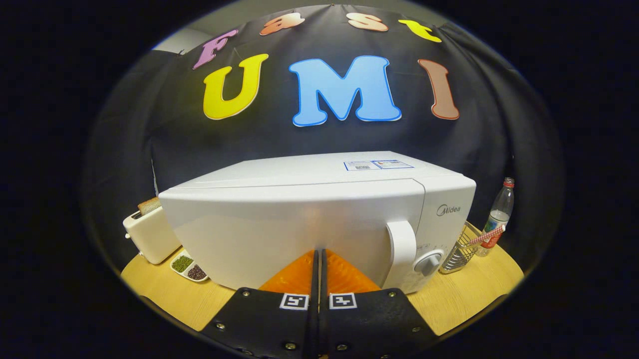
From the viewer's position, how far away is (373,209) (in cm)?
11.9

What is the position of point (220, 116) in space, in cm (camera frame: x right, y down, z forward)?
(-39.0, -29.8, 47.1)

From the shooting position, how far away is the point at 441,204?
0.12 metres

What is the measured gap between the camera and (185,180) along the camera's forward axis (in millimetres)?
530

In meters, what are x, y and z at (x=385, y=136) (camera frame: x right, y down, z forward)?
(0.189, -0.175, 0.464)

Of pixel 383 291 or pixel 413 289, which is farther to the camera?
pixel 413 289

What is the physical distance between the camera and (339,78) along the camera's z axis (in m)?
0.42

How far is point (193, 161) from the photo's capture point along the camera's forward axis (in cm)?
51.2

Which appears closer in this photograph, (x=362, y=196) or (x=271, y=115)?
(x=362, y=196)

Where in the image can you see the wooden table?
(464, 294)

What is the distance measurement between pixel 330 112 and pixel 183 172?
0.67m

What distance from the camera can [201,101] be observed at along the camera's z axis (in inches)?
17.52

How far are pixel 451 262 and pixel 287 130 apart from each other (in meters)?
0.59

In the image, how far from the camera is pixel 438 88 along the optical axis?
36.5cm

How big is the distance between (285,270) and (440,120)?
616 mm

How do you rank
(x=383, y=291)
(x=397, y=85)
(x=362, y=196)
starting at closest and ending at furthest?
(x=383, y=291)
(x=362, y=196)
(x=397, y=85)

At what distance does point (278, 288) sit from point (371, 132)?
0.50 m

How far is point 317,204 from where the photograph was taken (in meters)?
0.12
